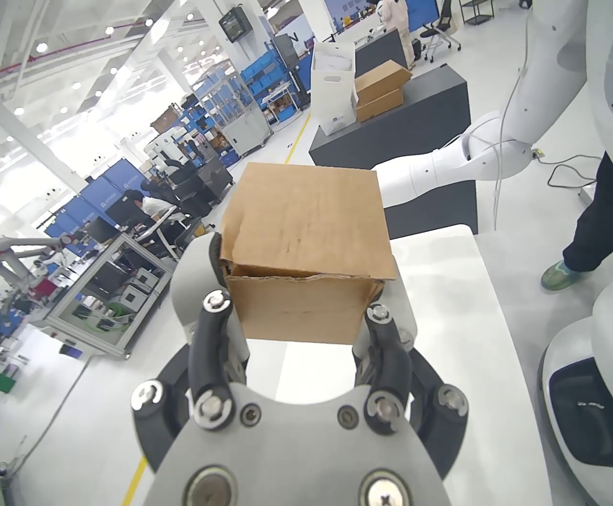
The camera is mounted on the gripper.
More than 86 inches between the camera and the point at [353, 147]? No.
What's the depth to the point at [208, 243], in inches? Around 4.1 inches.
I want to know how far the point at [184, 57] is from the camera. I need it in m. Around 6.439 metres.
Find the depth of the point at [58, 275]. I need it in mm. Around 2495 millimetres.
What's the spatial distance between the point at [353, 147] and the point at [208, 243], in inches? Around 47.9 inches.
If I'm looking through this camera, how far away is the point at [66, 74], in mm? Around 5098 millimetres.
